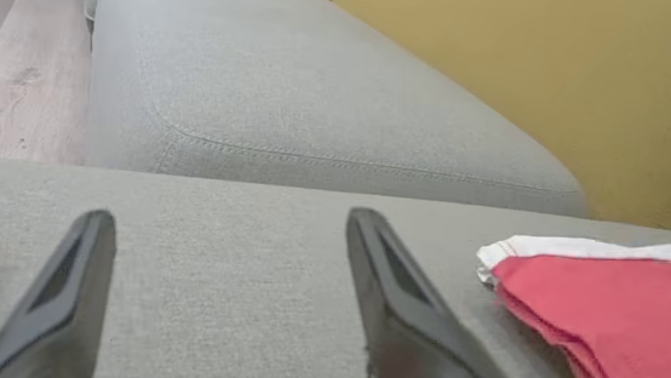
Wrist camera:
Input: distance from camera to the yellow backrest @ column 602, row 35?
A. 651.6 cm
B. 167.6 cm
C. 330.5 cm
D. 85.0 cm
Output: D.
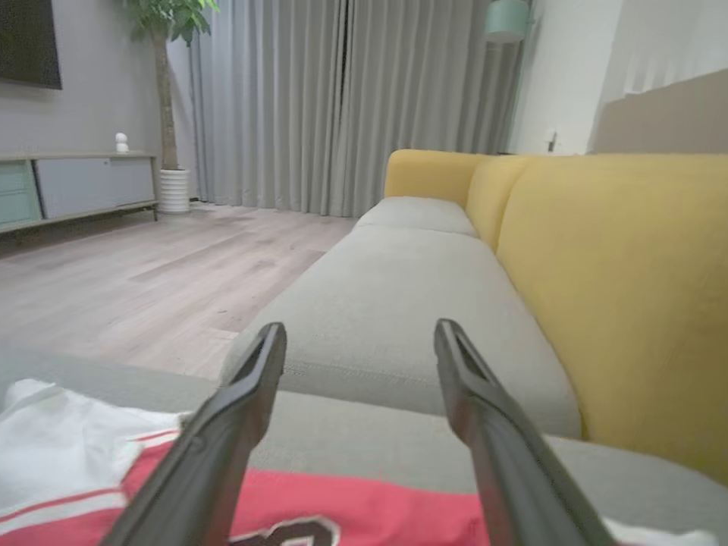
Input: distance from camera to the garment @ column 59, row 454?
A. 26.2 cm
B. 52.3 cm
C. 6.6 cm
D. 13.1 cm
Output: A.
